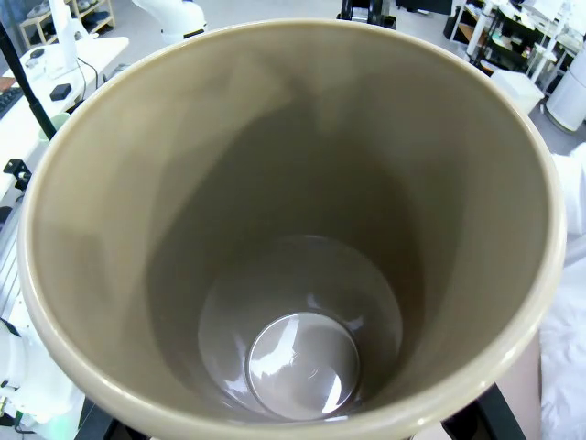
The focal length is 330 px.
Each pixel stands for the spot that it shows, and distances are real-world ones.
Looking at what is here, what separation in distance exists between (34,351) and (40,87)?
2.887 ft

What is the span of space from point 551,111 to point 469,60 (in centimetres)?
91.6

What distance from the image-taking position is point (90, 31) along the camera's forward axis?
2.318 metres

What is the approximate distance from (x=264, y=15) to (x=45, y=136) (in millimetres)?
2897

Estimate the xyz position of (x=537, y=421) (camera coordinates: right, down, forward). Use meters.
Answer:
(0.347, 0.278, 0.327)

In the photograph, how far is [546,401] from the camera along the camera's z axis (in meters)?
0.339

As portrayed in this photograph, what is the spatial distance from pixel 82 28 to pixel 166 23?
1.822 ft

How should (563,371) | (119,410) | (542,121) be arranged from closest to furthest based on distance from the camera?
1. (119,410)
2. (563,371)
3. (542,121)

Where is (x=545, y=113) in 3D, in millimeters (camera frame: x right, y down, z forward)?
(2271, -1047, 2308)

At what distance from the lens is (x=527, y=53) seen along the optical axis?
2.011 meters

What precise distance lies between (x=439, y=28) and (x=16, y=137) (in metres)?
3.854

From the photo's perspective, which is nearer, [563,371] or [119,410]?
[119,410]

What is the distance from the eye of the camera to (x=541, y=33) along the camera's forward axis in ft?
6.167

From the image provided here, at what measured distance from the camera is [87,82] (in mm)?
794

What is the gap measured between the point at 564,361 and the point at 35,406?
0.811 meters

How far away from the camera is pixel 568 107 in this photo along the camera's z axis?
2051 millimetres

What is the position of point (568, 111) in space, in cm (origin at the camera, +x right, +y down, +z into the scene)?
(236.3, -101.3, 207.0)

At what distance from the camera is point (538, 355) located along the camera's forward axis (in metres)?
0.382

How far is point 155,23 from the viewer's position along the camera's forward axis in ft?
8.576

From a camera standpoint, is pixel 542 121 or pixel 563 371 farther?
pixel 542 121

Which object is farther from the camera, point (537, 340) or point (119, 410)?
point (537, 340)

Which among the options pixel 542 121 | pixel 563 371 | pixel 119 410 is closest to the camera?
pixel 119 410

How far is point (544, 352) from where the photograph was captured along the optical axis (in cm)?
37.8
